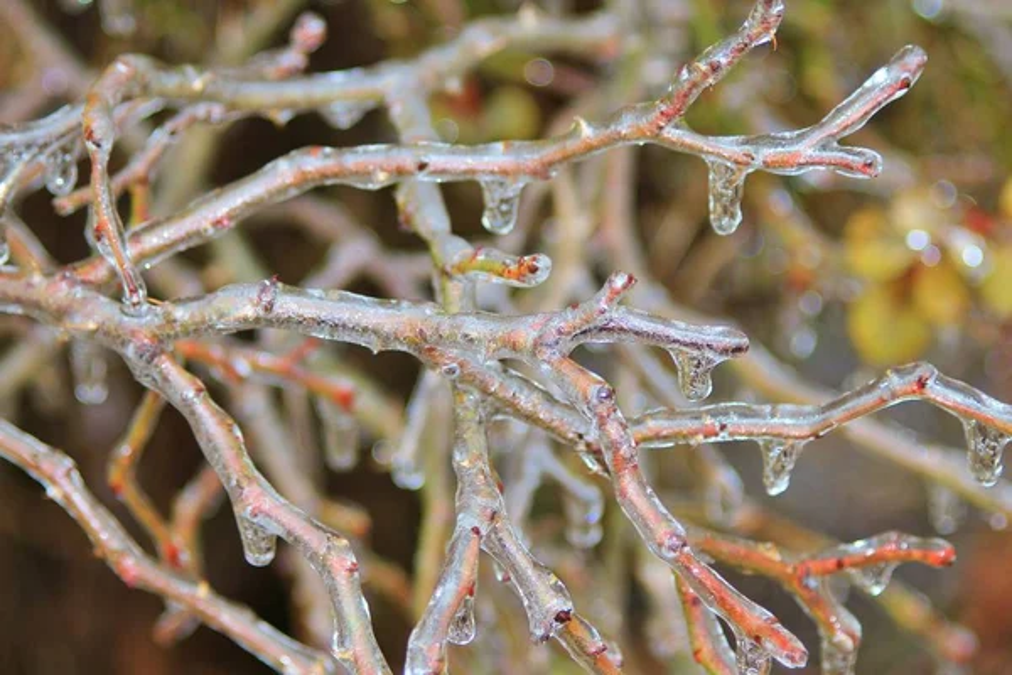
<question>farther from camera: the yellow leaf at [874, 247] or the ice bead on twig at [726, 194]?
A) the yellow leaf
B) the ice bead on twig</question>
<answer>A</answer>
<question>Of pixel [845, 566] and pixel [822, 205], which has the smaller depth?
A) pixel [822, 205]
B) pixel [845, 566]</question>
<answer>B</answer>
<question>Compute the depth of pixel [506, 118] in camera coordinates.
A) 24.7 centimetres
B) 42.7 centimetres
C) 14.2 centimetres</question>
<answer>B</answer>
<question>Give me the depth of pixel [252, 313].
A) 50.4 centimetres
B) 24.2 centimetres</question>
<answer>B</answer>
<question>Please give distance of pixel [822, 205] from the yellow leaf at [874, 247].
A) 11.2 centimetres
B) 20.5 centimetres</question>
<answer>A</answer>
